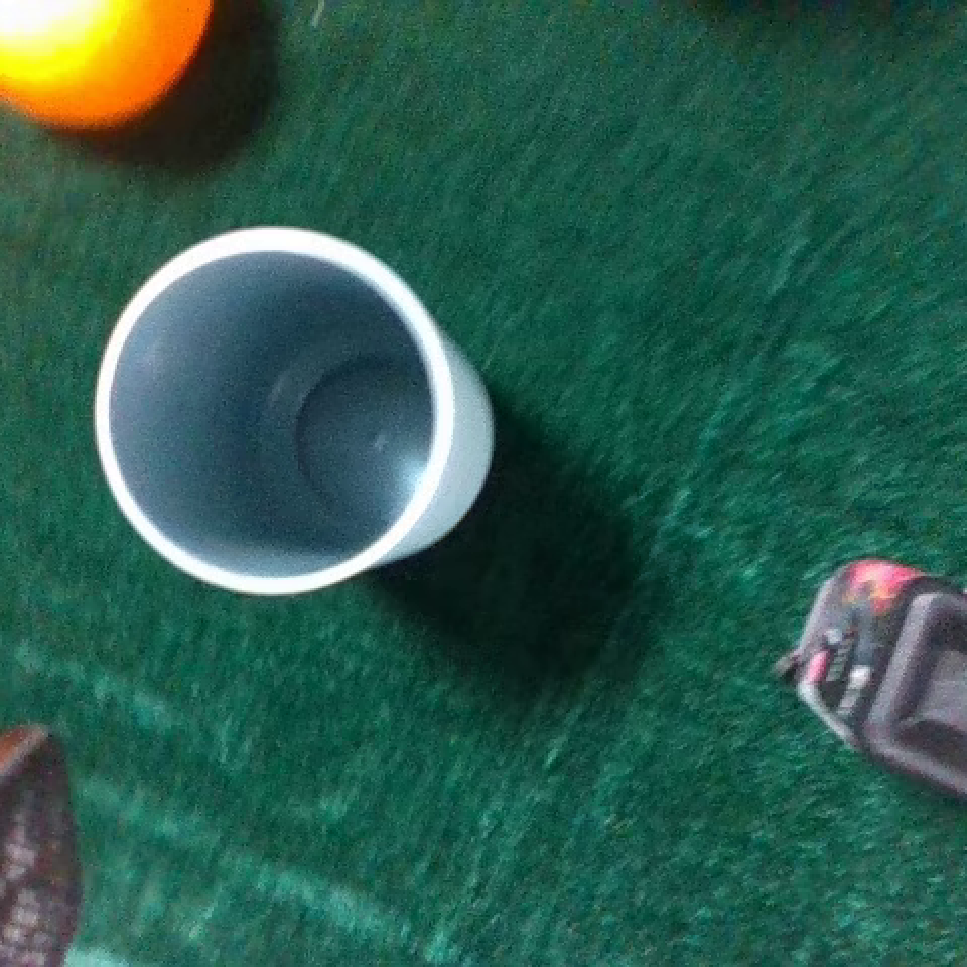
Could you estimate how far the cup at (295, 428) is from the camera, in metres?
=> 0.348 metres
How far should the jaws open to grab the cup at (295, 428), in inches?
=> 2.9 inches
